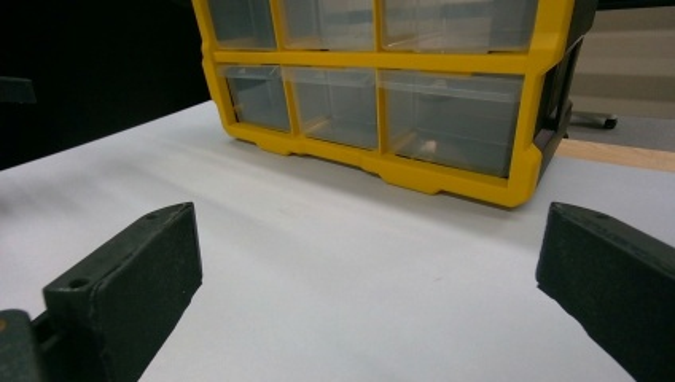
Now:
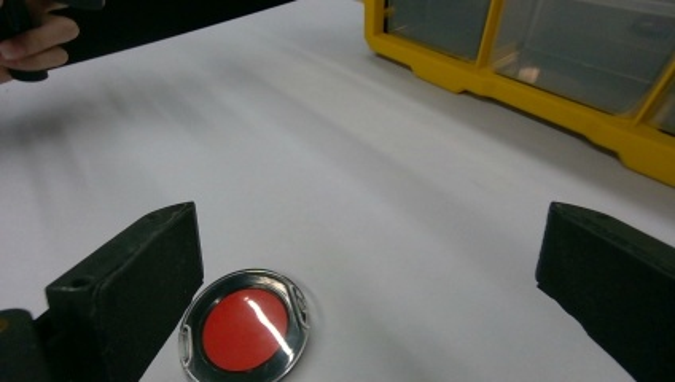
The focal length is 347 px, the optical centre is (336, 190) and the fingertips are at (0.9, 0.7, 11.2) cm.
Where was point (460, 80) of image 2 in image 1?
[286, 145]
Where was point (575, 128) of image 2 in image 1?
[354, 163]
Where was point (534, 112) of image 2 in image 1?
[331, 158]
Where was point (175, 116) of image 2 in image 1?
[56, 207]
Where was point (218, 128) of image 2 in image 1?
[94, 211]
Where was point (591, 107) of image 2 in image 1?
[357, 147]
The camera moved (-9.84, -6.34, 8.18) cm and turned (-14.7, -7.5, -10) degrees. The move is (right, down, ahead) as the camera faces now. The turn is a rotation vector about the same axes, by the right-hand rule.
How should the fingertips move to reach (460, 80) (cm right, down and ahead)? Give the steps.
In image 1: (286, 145)
Lens distortion: small
Without the rotation = (286, 145) rotated by (14.7, 7.5, 10) degrees = (347, 46)
Disparity in x = 347 - 460 = -113 px
Pixels from centre = 347 - 336 = 11 px
Depth = (focal length × move right - pixels from centre × move ahead) / disparity = (347 × (-9.84) - 11 × 8.18) / (-113) = (-3414.48 - 89.98) / (-113) = -3504.46 / (-113) = 31.0 cm
Right of the camera = (x - centre x) × depth / focal length = (460 - 336) × 31.0 / 347 = 11.1 cm
Down from the camera = (y - centre y) × depth / focal length = (80 - 190) × 31.0 / 347 = -9.8 cm
From the fingertips = (right, down, depth) - fingertips = (11.1, -9.8, 31.0) - (0.9, 0.7, 11.2) = (10.2, -10.5, 19.8) cm
Between the fingers? no
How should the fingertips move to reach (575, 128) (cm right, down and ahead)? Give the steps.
In image 1: (354, 163)
Lens distortion: small
Without the rotation = (354, 163) rotated by (14.7, 7.5, 10) degrees = (415, 77)
Disparity in x = 415 - 575 = -160 px
Pixels from centre = 415 - 336 = 79 px
Depth = (focal length × move right - pixels from centre × move ahead) / disparity = (347 × (-9.84) - 79 × 8.18) / (-160) = (-3414.48 - 646.22) / (-160) = -4060.7 / (-160) = 25.4 cm
Right of the camera = (x - centre x) × depth / focal length = (575 - 336) × 25.4 / 347 = 17.5 cm
Down from the camera = (y - centre y) × depth / focal length = (128 - 190) × 25.4 / 347 = -4.5 cm
From the fingertips = (right, down, depth) - fingertips = (17.5, -4.5, 25.4) - (0.9, 0.7, 11.2) = (16.6, -5.2, 14.2) cm
Between the fingers? no
